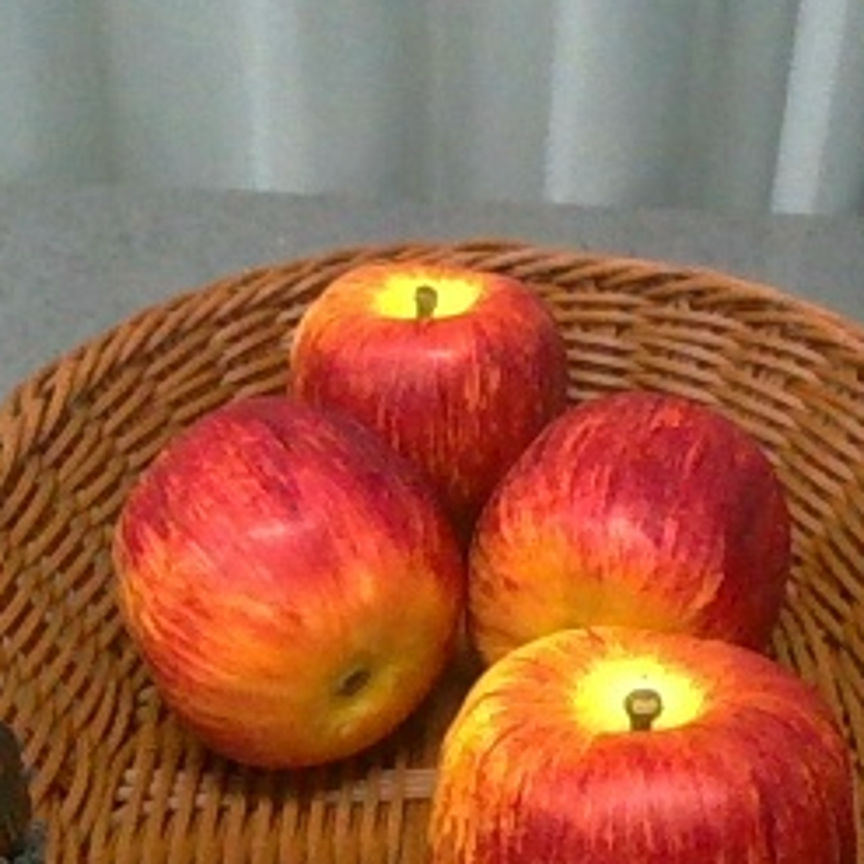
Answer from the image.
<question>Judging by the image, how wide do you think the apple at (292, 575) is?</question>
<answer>7.3 cm</answer>
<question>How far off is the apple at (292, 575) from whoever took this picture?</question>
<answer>26.2 cm</answer>
